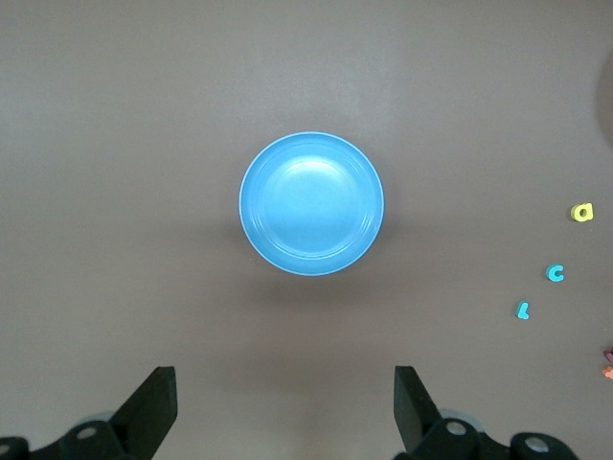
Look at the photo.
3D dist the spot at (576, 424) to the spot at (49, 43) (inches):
38.0
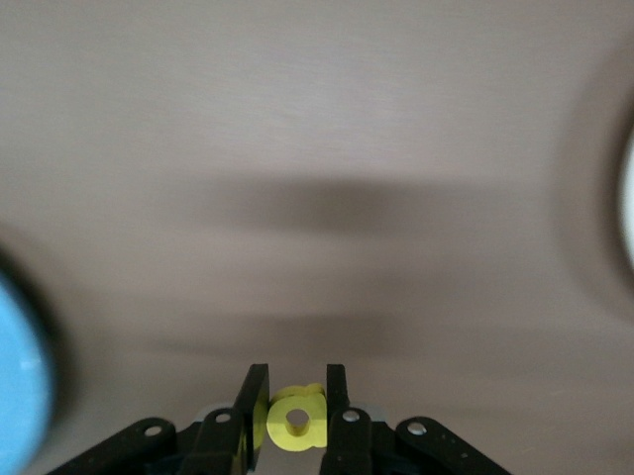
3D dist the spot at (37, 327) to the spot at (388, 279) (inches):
8.4
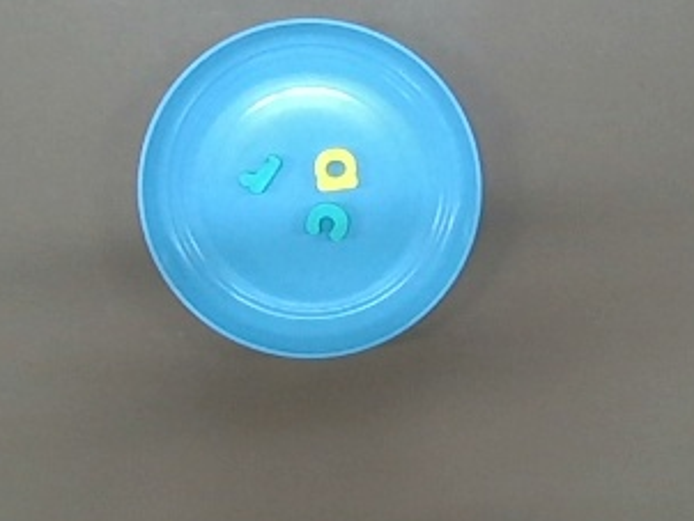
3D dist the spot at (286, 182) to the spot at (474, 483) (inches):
9.0
